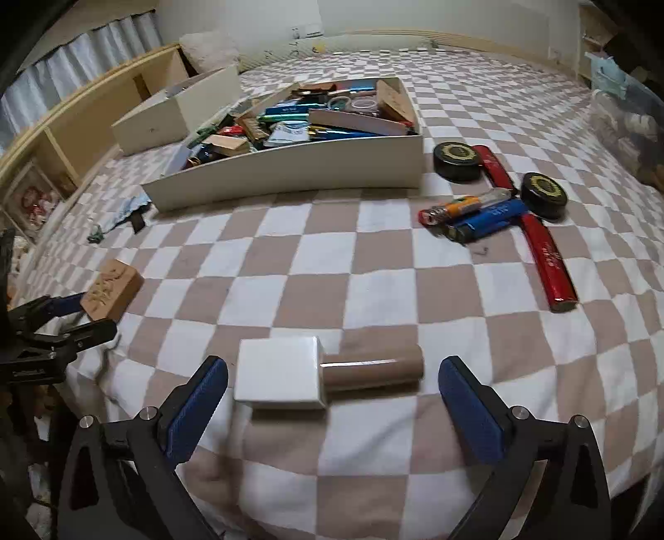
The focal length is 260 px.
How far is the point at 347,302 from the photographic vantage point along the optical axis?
14.2cm

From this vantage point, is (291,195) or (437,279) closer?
(437,279)

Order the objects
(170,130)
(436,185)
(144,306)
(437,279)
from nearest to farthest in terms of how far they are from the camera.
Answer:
1. (437,279)
2. (144,306)
3. (436,185)
4. (170,130)

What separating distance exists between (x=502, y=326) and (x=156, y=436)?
0.157 metres

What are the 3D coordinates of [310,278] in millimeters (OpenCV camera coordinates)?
(-15, -4, 157)

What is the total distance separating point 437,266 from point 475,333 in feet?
0.159

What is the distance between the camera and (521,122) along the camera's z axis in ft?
0.859

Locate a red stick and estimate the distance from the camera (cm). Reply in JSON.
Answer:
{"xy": [544, 253], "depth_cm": 12.8}

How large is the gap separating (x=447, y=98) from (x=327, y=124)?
1.010ft

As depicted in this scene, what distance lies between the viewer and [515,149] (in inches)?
8.45

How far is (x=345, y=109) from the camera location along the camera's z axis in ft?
0.782

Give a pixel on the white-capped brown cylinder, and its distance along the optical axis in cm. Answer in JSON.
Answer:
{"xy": [327, 374], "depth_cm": 10.4}

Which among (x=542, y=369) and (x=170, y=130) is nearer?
(x=542, y=369)

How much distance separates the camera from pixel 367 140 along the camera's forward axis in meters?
0.168

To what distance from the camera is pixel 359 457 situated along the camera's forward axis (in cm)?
9.2

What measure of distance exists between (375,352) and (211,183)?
0.220 metres

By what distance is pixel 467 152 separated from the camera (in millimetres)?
191

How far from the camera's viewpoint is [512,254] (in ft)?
0.467

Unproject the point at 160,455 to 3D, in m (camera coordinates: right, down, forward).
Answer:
(-0.046, 0.045, 0.045)
